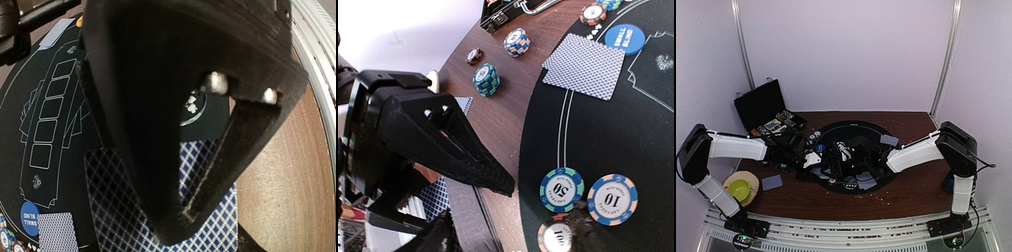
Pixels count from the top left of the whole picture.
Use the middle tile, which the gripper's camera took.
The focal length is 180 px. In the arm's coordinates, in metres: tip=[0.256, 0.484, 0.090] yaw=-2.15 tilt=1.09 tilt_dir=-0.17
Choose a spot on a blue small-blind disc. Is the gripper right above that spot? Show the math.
Blue small-blind disc: pixel (624, 38)
Going straight down, the gripper lands at: (511, 219)
Error right in the picture ≈ 0.117 m
Error up in the picture ≈ 0.158 m
Picture right, in the arm's axes = (cos(yaw), sin(yaw)) = (cos(-2.15), sin(-2.15)) = (-0.547, -0.837)
Picture up, in the arm's axes = (-sin(yaw), cos(yaw)) = (0.837, -0.547)
Move = error right × picture right + error up × picture up = 0.117 × (-0.547, -0.837) + 0.158 × (0.837, -0.547) = (0.068, -0.184) m
New position = tip + move = (0.256, 0.484) + (0.068, -0.184) = (0.324, 0.300) m
Length of the move = √(0.068² + (-0.184)²) = 0.196 m
Lined up (within 0.02 m)? 0.196 ≥ 0.02, so no
